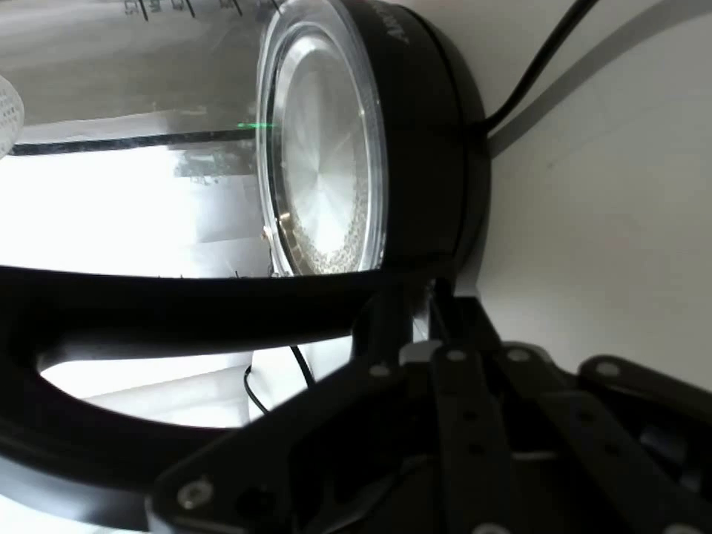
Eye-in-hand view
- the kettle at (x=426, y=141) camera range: 197 millimetres
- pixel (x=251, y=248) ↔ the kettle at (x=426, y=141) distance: 701 millimetres
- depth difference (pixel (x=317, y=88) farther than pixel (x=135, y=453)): 117 millimetres
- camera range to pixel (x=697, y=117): 146 millimetres
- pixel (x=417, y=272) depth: 207 millimetres
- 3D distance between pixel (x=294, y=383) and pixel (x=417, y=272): 359 millimetres
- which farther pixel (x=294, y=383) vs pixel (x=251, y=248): pixel (x=251, y=248)
